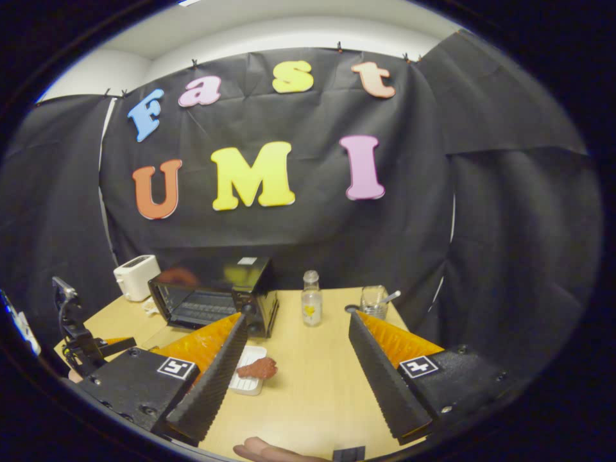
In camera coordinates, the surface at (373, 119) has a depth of 28.8 in.
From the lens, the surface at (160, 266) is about 31.6 in away.
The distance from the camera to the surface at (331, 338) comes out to 19.6 in.
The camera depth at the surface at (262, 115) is 29.1 in.
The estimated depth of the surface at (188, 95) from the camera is 26.0 in.
